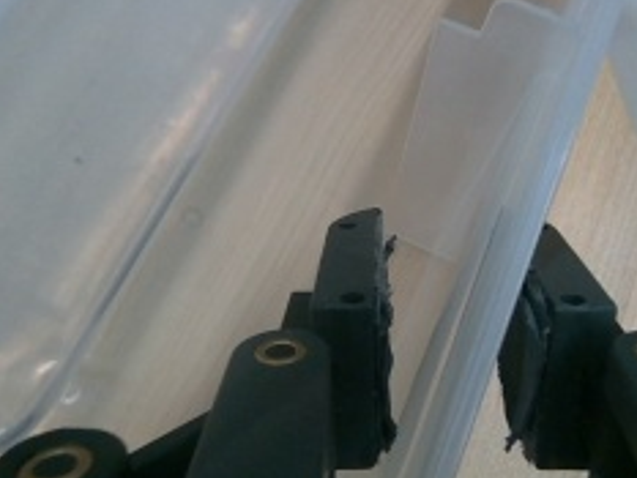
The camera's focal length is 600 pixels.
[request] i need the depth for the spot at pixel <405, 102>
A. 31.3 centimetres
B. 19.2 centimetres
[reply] B. 19.2 centimetres
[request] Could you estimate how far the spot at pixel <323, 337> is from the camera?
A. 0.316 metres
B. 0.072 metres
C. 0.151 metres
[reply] B. 0.072 metres
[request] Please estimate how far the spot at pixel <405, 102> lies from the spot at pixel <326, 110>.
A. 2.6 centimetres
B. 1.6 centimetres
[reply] A. 2.6 centimetres
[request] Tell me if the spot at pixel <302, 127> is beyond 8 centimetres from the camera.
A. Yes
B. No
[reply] A. Yes
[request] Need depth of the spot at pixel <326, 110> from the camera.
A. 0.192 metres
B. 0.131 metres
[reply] A. 0.192 metres
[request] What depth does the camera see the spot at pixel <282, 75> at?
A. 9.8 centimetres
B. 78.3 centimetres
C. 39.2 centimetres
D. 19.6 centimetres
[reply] D. 19.6 centimetres
